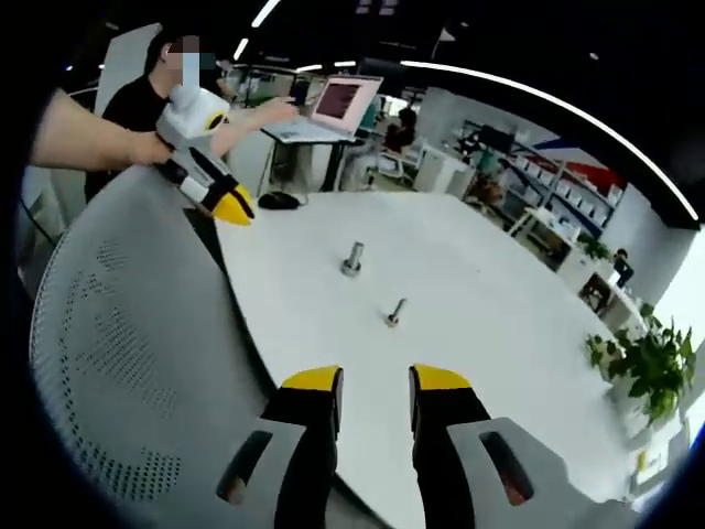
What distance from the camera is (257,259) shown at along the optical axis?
405 millimetres

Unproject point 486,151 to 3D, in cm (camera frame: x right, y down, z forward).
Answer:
(206.6, -195.4, 336.3)

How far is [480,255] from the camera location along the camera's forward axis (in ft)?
2.353

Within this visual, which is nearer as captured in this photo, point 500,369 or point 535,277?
point 500,369

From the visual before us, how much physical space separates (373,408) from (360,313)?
0.162 meters

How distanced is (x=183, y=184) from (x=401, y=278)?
424 mm

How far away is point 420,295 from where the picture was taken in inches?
18.19

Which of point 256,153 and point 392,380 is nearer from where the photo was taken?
point 392,380

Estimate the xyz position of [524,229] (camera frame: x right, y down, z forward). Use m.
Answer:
(3.051, -0.653, 3.771)

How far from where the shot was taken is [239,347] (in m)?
0.268

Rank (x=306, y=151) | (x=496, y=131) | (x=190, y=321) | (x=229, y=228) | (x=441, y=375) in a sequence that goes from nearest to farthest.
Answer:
(x=441, y=375), (x=190, y=321), (x=229, y=228), (x=306, y=151), (x=496, y=131)

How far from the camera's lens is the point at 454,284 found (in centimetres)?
53.2

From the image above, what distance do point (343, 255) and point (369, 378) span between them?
27.3cm

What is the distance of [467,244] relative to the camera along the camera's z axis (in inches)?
29.68

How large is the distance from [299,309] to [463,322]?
31.6 cm

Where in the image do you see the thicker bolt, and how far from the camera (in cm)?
(353, 259), 43.1 cm

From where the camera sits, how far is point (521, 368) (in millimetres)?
368

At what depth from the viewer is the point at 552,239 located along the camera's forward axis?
331.7 cm

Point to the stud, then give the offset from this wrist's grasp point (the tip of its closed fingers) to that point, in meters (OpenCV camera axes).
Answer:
(393, 316), offset (0.030, 0.031, 0.243)

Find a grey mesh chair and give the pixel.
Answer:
[120,364]
